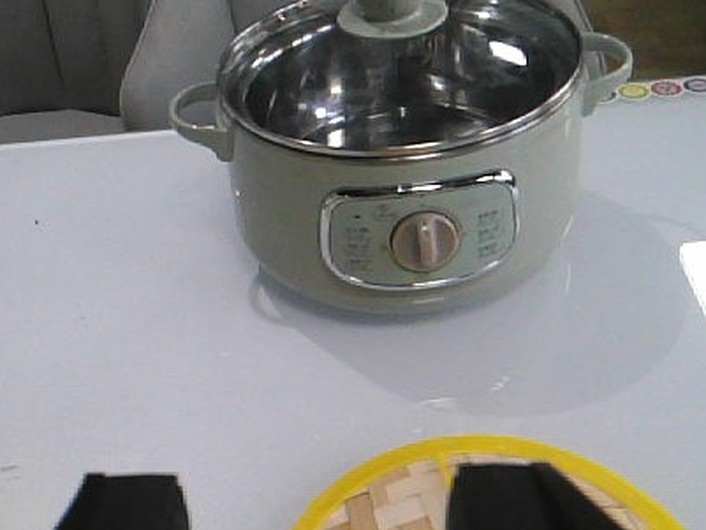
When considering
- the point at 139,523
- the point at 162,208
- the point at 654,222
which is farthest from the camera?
the point at 162,208

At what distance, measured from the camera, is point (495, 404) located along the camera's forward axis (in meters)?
0.532

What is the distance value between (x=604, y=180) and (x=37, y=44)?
107.8 centimetres

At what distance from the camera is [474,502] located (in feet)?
0.338

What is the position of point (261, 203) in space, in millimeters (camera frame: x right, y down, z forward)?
(-59, -39, 553)

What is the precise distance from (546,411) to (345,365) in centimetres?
12.8

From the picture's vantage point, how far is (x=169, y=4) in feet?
2.887

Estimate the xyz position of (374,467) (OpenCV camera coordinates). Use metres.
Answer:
(0.012, 0.112, 0.478)

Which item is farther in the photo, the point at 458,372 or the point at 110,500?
the point at 458,372

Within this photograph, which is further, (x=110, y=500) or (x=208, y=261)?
(x=208, y=261)

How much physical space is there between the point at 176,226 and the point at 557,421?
34.3cm

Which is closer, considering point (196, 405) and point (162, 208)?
point (196, 405)

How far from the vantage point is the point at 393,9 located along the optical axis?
548 mm

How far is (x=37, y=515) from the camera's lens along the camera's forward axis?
0.487 metres

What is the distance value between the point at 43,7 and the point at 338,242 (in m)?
1.091

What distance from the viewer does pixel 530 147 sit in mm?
522

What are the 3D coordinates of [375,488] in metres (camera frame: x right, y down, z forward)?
(0.012, 0.120, 0.463)

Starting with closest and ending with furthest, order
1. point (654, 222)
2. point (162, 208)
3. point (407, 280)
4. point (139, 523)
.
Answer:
point (139, 523) < point (407, 280) < point (654, 222) < point (162, 208)

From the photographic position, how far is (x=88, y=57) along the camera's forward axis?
4.651ft

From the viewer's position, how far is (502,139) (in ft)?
1.666

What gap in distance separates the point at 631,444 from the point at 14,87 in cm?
129.7

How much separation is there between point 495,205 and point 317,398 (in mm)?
162

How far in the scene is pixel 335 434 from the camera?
52.2 centimetres
